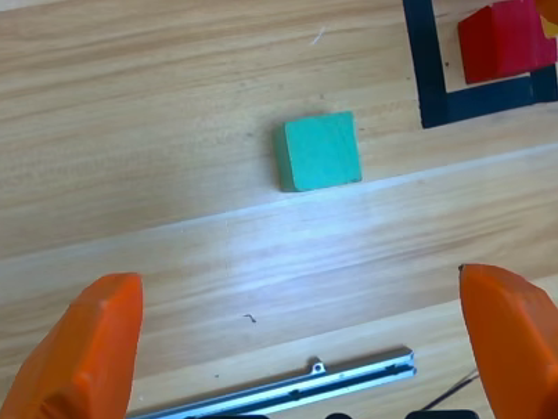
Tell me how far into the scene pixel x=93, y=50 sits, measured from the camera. 32.7 centimetres
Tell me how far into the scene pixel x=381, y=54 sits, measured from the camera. 35.8 centimetres
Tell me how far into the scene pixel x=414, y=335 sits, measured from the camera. 36.8 centimetres
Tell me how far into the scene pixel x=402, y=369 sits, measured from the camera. 35.3 centimetres
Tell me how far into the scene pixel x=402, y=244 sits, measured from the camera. 36.5 centimetres
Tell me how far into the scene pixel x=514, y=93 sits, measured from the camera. 37.6 centimetres
